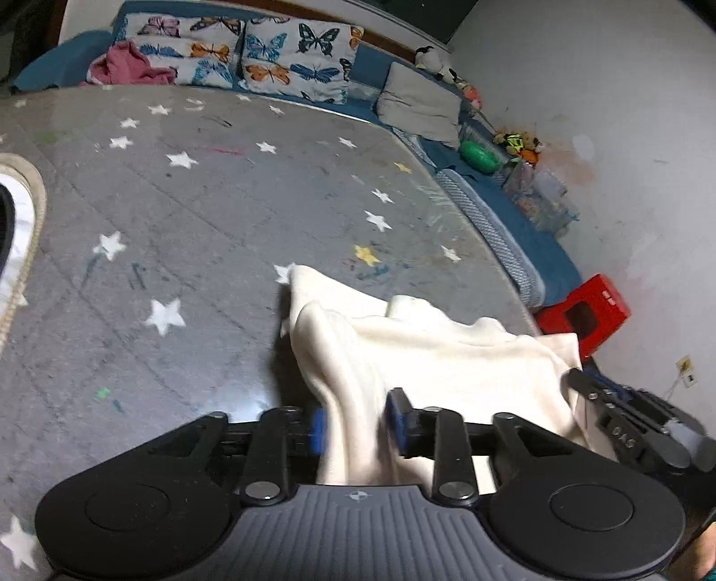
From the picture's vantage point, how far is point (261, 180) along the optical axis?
0.893ft

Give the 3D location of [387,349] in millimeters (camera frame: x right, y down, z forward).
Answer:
(16, 20, 191)

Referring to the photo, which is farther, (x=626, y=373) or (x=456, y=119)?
(x=456, y=119)

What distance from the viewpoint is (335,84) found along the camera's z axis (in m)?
1.452

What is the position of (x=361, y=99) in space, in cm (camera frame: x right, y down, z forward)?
(1.0, -126.5, 166.2)

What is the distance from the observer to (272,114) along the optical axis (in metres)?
0.372

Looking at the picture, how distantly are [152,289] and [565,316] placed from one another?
1741 millimetres

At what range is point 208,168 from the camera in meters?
0.251

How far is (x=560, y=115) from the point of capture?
1573 mm

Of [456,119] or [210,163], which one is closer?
[210,163]

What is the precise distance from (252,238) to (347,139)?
27.3 cm

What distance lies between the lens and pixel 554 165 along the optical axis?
169.2cm

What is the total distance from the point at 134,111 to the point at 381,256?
32.8cm

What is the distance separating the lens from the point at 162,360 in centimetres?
14.7

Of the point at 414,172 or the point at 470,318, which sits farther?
the point at 414,172

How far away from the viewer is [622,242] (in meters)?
1.406

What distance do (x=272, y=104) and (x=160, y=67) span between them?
109.7 centimetres
